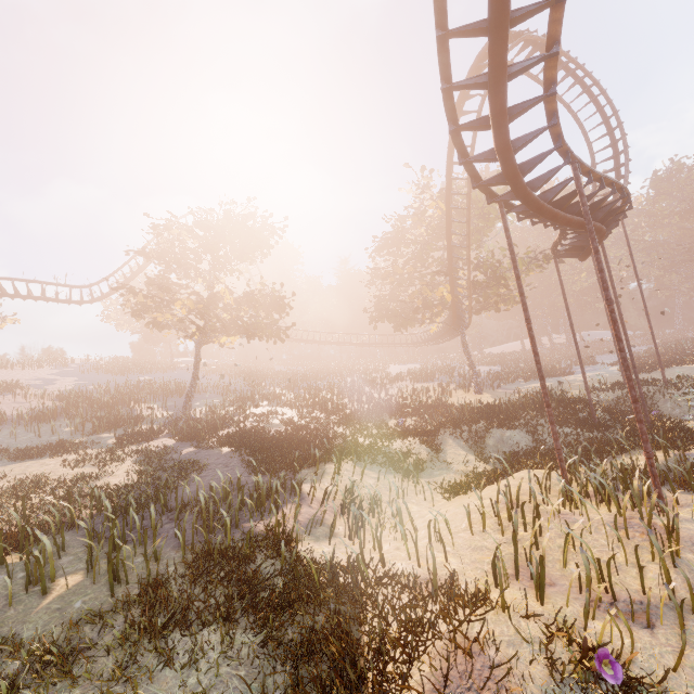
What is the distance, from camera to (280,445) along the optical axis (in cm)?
1748

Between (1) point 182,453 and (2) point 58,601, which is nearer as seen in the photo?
(2) point 58,601

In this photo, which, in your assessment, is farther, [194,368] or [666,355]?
[666,355]

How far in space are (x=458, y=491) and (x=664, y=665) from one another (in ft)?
29.0

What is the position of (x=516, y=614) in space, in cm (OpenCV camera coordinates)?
(273, 429, 557)

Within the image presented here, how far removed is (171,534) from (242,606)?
4.33 meters

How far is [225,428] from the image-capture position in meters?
22.5

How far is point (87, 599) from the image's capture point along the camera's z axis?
23.4ft

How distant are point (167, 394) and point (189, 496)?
23.2m

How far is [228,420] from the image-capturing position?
23594 mm

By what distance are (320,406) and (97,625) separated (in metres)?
22.3

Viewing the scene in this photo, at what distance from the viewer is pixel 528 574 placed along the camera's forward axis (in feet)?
23.1

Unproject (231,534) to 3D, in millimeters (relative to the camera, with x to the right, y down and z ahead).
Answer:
(-3141, 5087, 9438)

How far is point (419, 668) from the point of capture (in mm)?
4754

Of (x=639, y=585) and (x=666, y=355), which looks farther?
(x=666, y=355)

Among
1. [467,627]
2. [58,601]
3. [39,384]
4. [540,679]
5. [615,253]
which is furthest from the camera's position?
[615,253]

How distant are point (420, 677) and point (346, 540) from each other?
5040 mm

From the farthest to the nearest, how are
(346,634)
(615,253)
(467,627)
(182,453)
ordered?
(615,253)
(182,453)
(346,634)
(467,627)

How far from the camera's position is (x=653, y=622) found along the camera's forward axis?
5504 mm

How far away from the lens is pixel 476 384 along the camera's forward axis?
104 feet

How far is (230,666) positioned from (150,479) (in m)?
10.2

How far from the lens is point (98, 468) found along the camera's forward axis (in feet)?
52.5

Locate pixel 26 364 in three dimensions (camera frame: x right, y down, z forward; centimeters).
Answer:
(-3867, 216, 4188)
